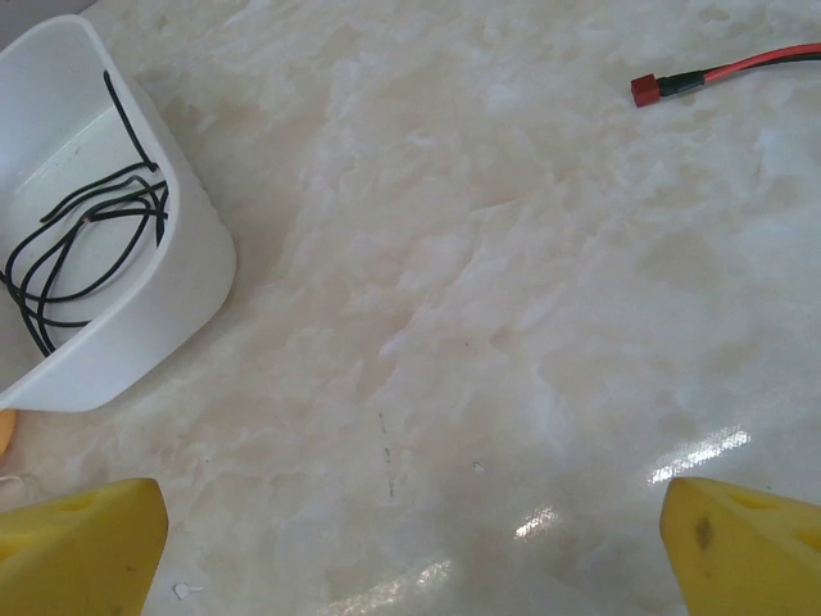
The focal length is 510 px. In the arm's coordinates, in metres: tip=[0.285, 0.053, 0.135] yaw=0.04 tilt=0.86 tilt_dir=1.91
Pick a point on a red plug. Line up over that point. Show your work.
Red plug: pixel (645, 86)
Going straight down, the gripper lands at: (514, 503)
Error right in the image: about 0.080 m
Error up in the image: about 0.187 m
Image right, in the arm's axes = (cos(yaw), sin(yaw)) = (cos(0.04), sin(0.04)) = (0.999, 0.040)
Image up, in the arm's axes = (-sin(yaw), cos(yaw)) = (-0.040, 0.999)
Move = error right * image right + error up * image up = 0.080 * (0.999, 0.040) + 0.187 * (-0.040, 0.999) = (0.072, 0.190) m
Goal = tip + move = (0.285, 0.053) + (0.072, 0.190) = (0.357, 0.243) m
Distance to move = sqrt(0.072^2 + 0.190^2) = 0.203 m
Lined up already (within 0.02 m)? 0.203 >= 0.02, so no
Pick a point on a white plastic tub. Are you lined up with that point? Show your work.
White plastic tub: pixel (64, 140)
Going straight down, the gripper lands at: (514, 503)
Error right in the image: about -0.310 m
Error up in the image: about 0.256 m
Image right, in the arm's axes = (cos(yaw), sin(yaw)) = (cos(0.04), sin(0.04)) = (0.999, 0.040)
Image up, in the arm's axes = (-sin(yaw), cos(yaw)) = (-0.040, 0.999)
Move = error right * image right + error up * image up = -0.310 * (0.999, 0.040) + 0.256 * (-0.040, 0.999) = (-0.320, 0.243) m
Goal = tip + move = (0.285, 0.053) + (-0.320, 0.243) = (-0.035, 0.296) m
Distance to move = sqrt((-0.320)^2 + 0.243^2) = 0.402 m
Lined up (within 0.02 m)? 0.402 >= 0.02, so no
